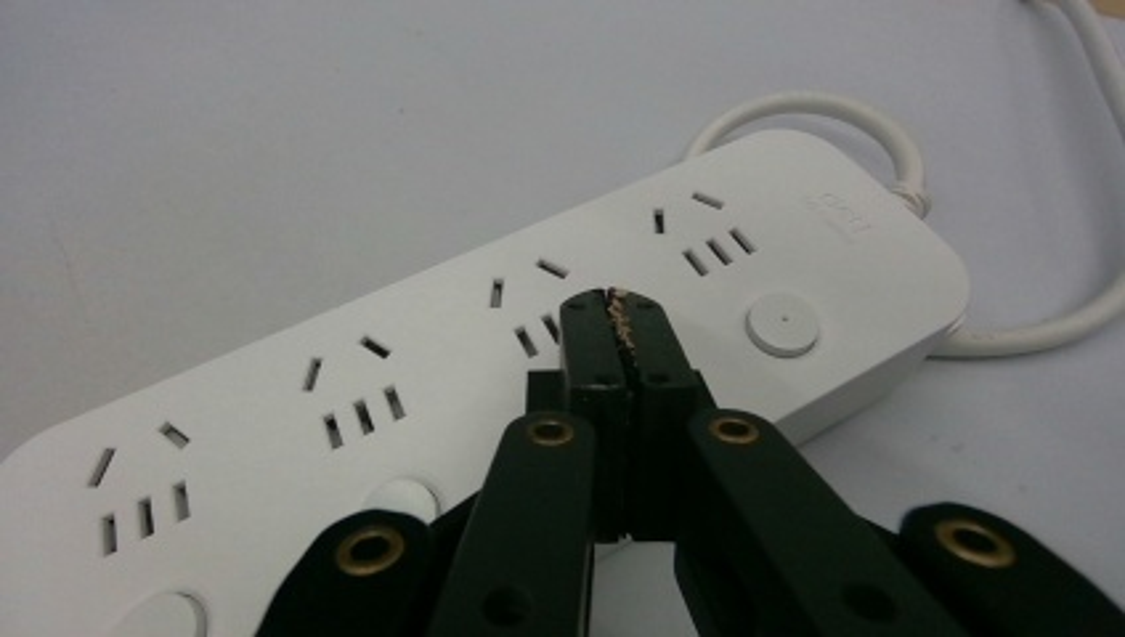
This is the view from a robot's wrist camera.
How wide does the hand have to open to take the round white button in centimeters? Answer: 1.4 cm
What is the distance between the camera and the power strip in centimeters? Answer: 11.8 cm
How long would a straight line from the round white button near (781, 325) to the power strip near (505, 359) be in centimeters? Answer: 5.7 cm
